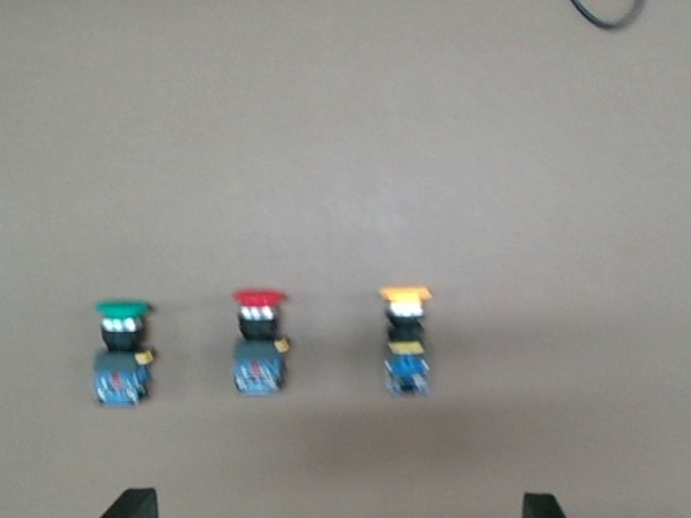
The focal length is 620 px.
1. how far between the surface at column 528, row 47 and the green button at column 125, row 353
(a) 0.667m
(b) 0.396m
b
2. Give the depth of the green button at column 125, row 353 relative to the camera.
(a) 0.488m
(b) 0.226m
a
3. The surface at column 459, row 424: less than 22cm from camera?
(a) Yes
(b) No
b
